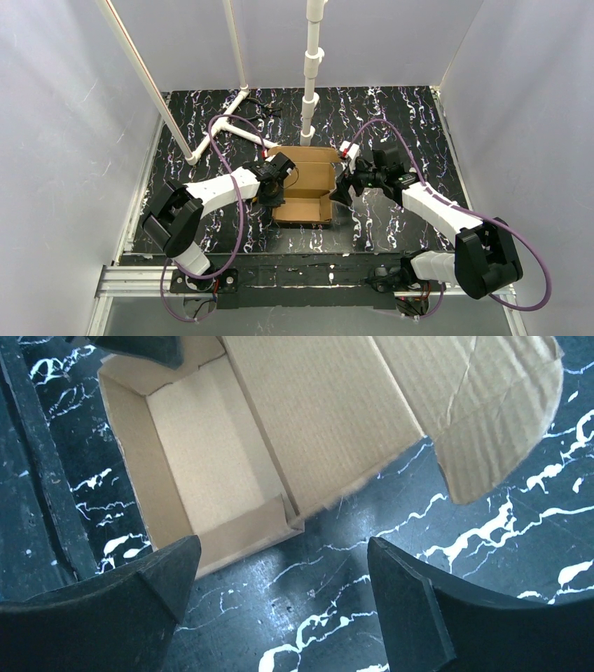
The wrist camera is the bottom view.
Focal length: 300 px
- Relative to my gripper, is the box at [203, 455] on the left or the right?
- Left
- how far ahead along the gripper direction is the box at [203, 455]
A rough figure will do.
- Approx. 12 cm
